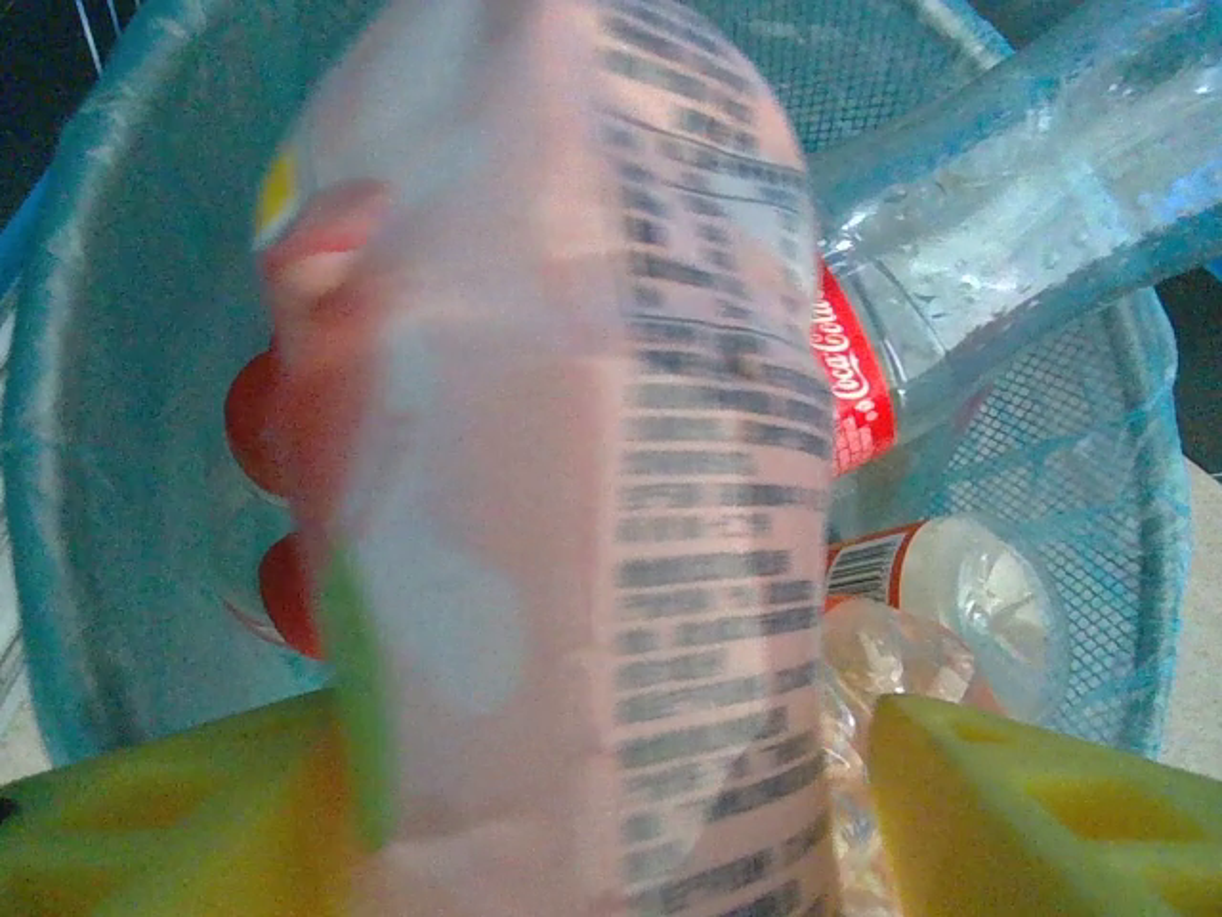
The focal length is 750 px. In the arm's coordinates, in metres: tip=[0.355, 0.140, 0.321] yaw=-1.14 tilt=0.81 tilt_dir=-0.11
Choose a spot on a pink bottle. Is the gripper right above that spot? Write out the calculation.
Pink bottle: at (575, 480)
Spot straight below the gripper: (621, 730)
Offset right in the picture ≈ -0.019 m
Offset up in the picture ≈ 0.026 m
Picture right, in the arm's axes = (cos(yaw), sin(yaw)) = (cos(-1.14), sin(-1.14)) = (0.418, -0.909)
Picture up, in the arm's axes = (-sin(yaw), cos(yaw)) = (0.909, 0.418)
Move = offset right × picture right + offset up × picture up = -0.019 × (0.418, -0.909) + 0.026 × (0.909, 0.418) = (0.016, 0.028) m
New position = tip + move = (0.355, 0.140) + (0.016, 0.028) = (0.371, 0.168) m
Length of the move = √(0.016² + 0.028²) = 0.032 m
Lined up (within 0.02 m)? 0.032 ≥ 0.02, so no
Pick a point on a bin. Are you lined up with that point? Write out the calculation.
Bin: at (115, 383)
Spot straight below the gripper: (621, 730)
Offset right in the picture ≈ -0.062 m
Offset up in the picture ≈ 0.046 m
Picture right, in the arm's axes = (cos(yaw), sin(yaw)) = (cos(-1.14), sin(-1.14)) = (0.418, -0.909)
Picture up, in the arm's axes = (-sin(yaw), cos(yaw)) = (0.909, 0.418)
Move = offset right × picture right + offset up × picture up = -0.062 × (0.418, -0.909) + 0.046 × (0.909, 0.418) = (0.016, 0.076) m
New position = tip + move = (0.355, 0.140) + (0.016, 0.076) = (0.371, 0.216) m
Length of the move = √(0.016² + 0.076²) = 0.078 m
Lined up (within 0.02 m)? 0.078 ≥ 0.02, so no
